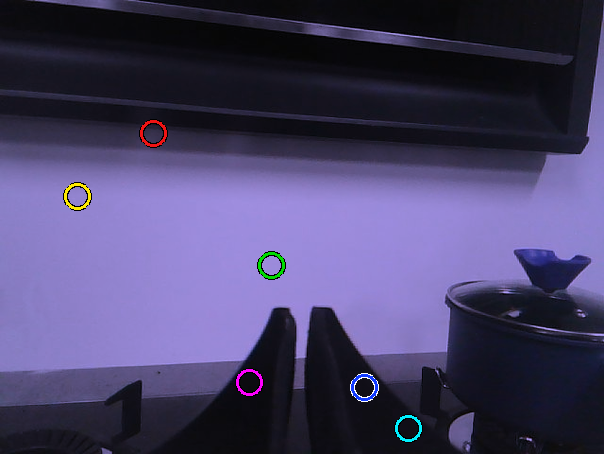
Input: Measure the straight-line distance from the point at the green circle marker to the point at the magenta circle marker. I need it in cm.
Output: 55.6 cm
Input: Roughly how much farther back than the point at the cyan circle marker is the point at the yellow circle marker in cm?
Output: 49.8 cm
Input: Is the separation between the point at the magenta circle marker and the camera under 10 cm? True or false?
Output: true
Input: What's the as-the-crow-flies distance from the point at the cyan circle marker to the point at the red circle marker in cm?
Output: 56.1 cm
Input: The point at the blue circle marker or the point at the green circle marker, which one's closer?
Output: the point at the blue circle marker
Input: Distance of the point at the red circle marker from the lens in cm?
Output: 57.7 cm
